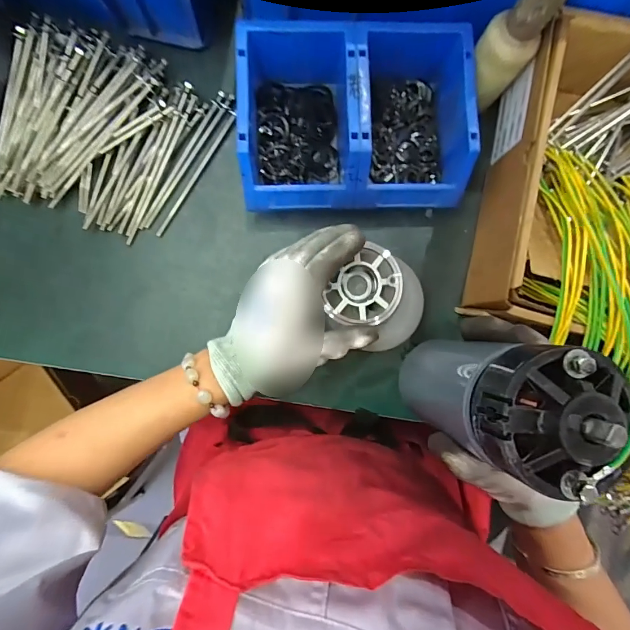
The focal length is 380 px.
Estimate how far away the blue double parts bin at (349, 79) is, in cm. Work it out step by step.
Edges: (235, 112), (478, 112)
True size ≈ 23.7 cm
Apparent size = 478 - 235 = 243 px
Depth = focal length · true size / apparent size = 380 · 23.7 / 243 = 37.1 cm
